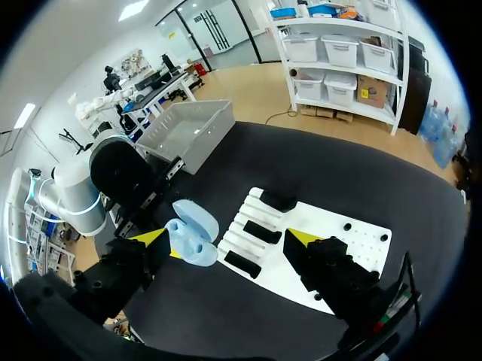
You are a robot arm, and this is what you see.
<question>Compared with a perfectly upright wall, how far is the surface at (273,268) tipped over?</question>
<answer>89°</answer>
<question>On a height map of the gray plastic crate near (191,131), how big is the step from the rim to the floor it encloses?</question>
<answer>7.8 centimetres</answer>
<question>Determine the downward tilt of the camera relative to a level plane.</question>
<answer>52°</answer>
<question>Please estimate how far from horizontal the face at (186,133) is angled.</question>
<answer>2°</answer>
